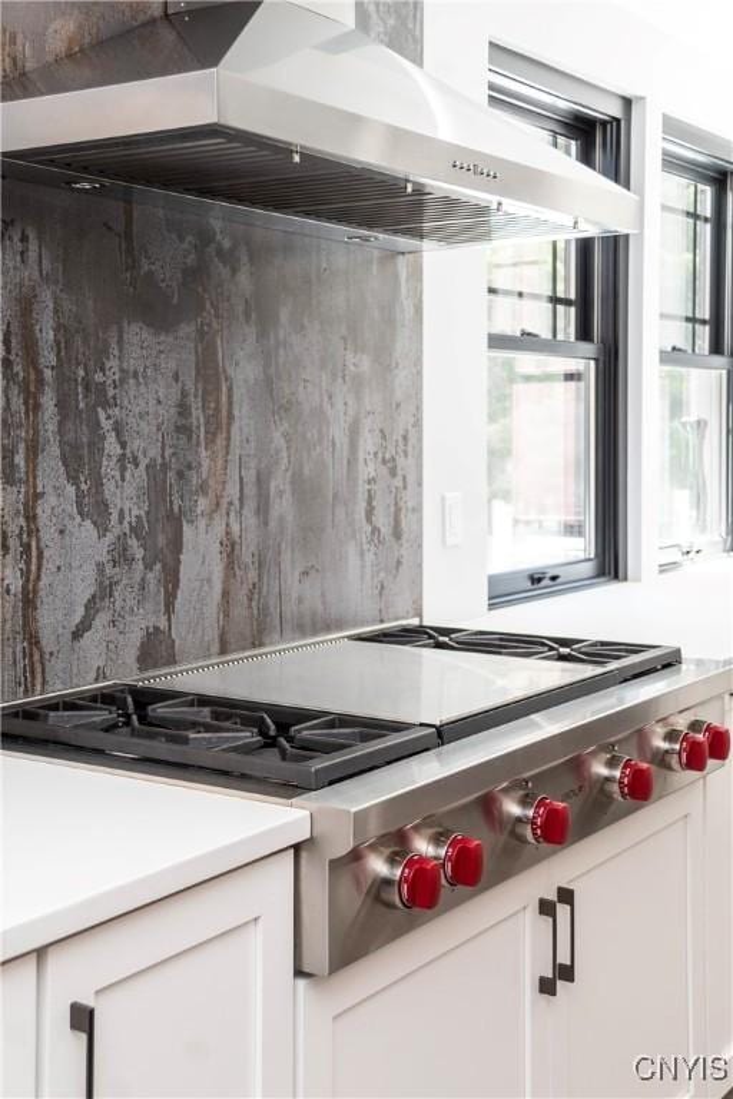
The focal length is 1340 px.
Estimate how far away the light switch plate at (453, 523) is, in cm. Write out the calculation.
Edge pixels: (452, 492), (452, 547)
True size ≈ 11.3 cm
Size in the image = 547 − 492 = 55 px
Depth = focal length × true size / size in the image = 1340 × 11.3 / 55 = 275.3 cm
